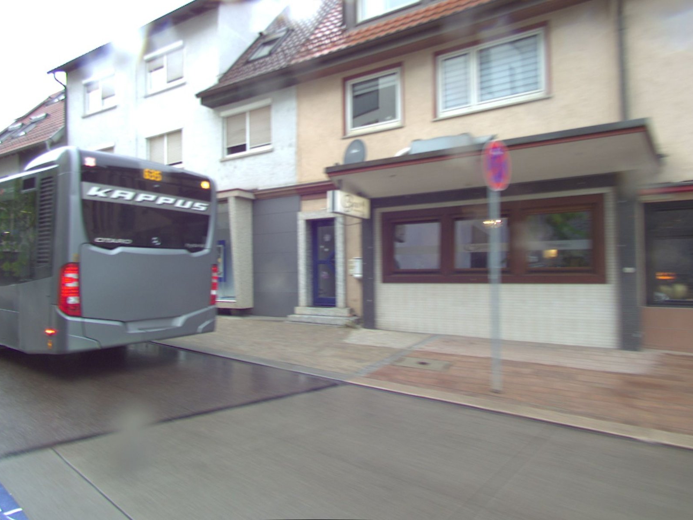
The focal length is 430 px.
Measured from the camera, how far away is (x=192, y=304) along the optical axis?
6.77 meters

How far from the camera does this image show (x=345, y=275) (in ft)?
33.2

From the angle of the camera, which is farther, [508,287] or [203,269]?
[508,287]

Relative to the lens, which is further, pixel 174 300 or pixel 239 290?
pixel 239 290

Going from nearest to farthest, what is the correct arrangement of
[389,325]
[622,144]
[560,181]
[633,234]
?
[622,144] < [633,234] < [560,181] < [389,325]

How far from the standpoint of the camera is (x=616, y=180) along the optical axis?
7161 millimetres

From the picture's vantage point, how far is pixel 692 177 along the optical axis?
6.90 meters

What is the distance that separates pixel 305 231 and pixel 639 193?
6.64 meters

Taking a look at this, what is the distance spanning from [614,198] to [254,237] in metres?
8.00

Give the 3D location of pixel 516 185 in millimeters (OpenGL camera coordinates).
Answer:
(3004, 1284, -7872)

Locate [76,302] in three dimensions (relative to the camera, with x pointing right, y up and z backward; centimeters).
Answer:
(-339, -52, -523)

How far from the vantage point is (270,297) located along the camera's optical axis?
1118cm

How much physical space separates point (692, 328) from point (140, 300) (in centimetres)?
827

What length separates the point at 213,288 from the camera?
7.26 meters

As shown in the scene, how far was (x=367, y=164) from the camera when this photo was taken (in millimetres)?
8030

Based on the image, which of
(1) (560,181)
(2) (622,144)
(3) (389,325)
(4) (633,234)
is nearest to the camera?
(2) (622,144)

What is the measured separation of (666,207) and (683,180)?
0.47 m

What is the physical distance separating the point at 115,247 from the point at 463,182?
599 centimetres

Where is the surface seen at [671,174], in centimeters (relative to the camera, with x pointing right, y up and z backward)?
(517, 132, -723)

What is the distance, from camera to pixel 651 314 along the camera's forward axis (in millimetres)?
7173

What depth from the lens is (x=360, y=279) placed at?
9998 millimetres

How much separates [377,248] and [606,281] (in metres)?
4.11

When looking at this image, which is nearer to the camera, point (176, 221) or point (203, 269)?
point (176, 221)
